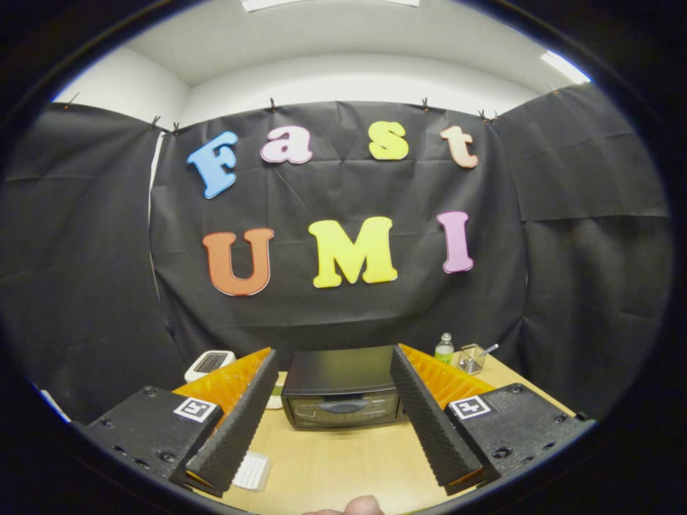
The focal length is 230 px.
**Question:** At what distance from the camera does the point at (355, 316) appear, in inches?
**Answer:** 37.5

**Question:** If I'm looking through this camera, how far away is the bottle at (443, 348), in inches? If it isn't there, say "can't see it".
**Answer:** 25.0

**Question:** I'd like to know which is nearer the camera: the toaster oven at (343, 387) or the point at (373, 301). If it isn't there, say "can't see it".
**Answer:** toaster oven at (343, 387)

